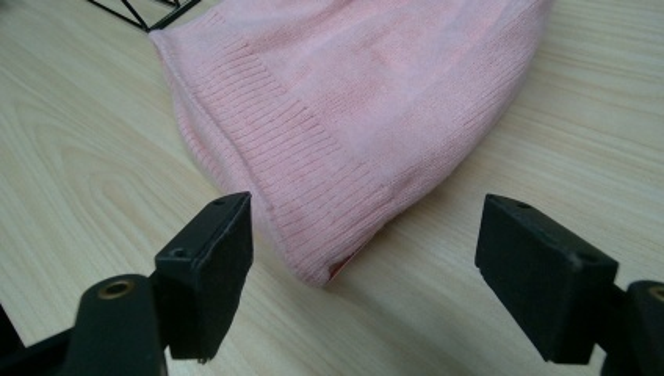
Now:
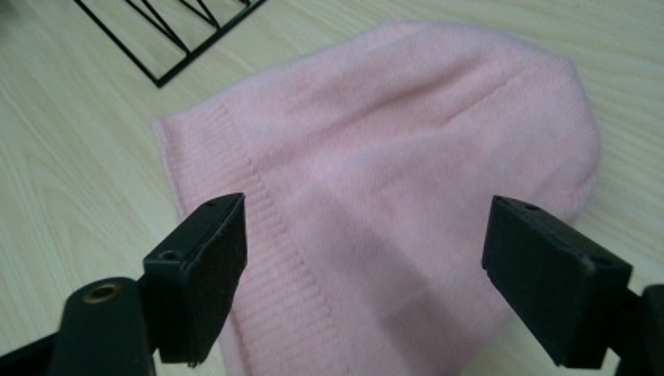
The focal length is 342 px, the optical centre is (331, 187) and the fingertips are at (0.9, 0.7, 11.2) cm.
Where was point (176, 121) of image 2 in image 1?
[174, 32]
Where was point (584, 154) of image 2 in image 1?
out of view
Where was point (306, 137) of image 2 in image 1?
[298, 23]
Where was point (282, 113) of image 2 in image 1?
[274, 8]
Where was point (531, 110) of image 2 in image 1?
out of view
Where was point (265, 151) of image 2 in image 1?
[261, 33]
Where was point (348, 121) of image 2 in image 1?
[335, 8]
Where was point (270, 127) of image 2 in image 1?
[263, 19]
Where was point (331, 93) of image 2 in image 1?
out of view
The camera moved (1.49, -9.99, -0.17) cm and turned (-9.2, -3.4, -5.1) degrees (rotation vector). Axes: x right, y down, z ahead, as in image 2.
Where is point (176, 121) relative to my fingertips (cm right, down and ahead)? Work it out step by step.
Match in image 1: (174, 32)
Lens distortion: small
With the camera's turn undone = (174, 32) rotated by (9.2, 3.4, 5.1) degrees = (202, -49)
Shift in y = -49 − 121 = -170 px
Pixels from centre = -49 − 187 = -236 px
Depth = (focal length × move down − pixels from centre × move ahead) / shift = (342 × (-9.99) − (-236) × (-0.17)) / (-170) = (-3416.58 − 40.12) / (-170) = -3456.7 / (-170) = 20.3 cm
Right of the camera = (x − centre x) × depth / focal length = (176 − 331) × 20.3 / 342 = -9.2 cm
Down from the camera = (y − centre y) × depth / focal length = (121 − 187) × 20.3 / 342 = -3.9 cm
Offset = (right, down, depth) − fingertips = (-9.2, -3.9, 20.3) − (0.9, 0.7, 11.2) = (-10.1, -4.6, 9.1) cm
Would the fingertips close on that exact spot? no
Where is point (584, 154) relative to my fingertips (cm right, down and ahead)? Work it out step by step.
Match in image 1: out of view, so can't triangulate
Estimated depth ≈ 13.3 cm
Right of the camera ≈ 10.0 cm
Down from the camera ≈ -1.3 cm
Offset = (right, down, depth) − fingertips = (10.0, -1.3, 13.3) − (0.9, 0.7, 11.2) = (9.1, -2.0, 2.1) cm
Would the fingertips close on that exact spot? no
